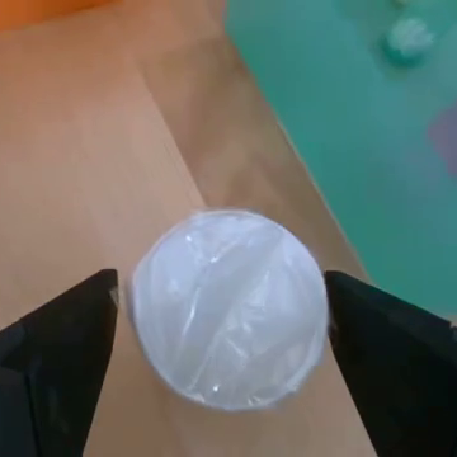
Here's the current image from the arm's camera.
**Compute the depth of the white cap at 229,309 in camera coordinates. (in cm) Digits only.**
9.4

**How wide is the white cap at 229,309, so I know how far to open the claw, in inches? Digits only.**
1.8

